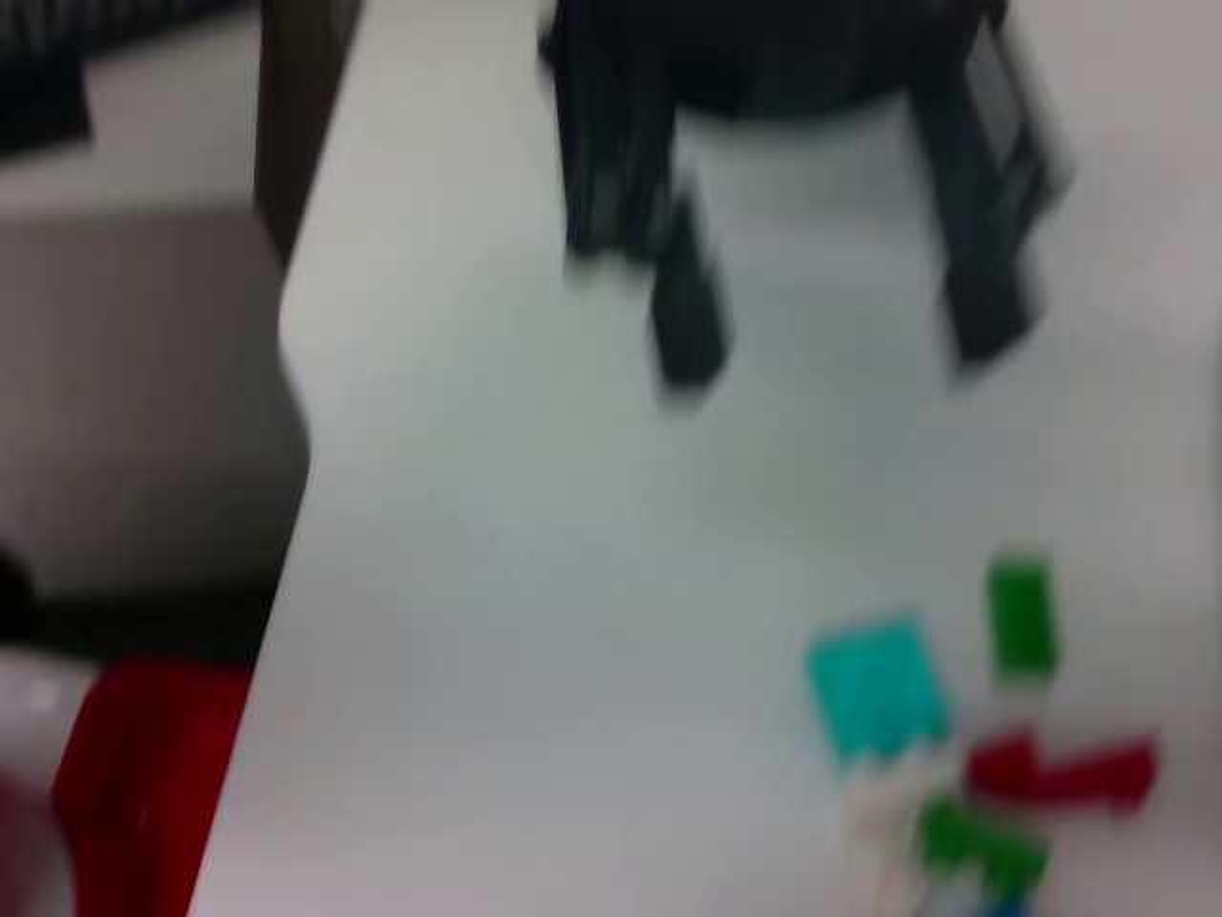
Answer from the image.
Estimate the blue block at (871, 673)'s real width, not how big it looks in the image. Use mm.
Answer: 36 mm
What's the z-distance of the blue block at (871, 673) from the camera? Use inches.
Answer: 13.6 in
